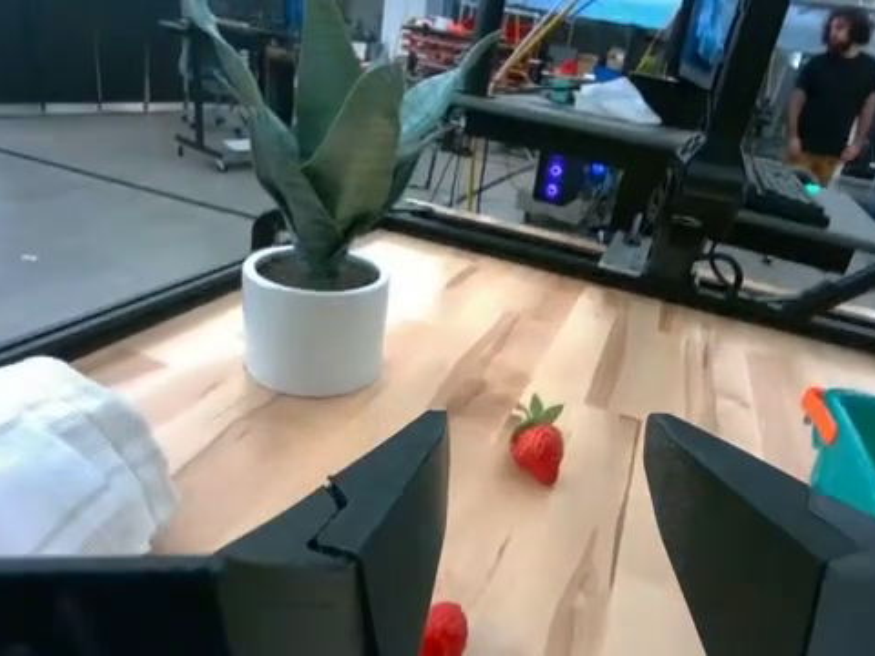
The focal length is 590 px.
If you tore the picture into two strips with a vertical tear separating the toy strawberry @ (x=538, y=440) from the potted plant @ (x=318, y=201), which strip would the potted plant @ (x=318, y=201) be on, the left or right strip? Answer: left
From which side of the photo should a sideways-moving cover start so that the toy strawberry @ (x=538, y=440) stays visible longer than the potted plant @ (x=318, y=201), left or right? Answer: left
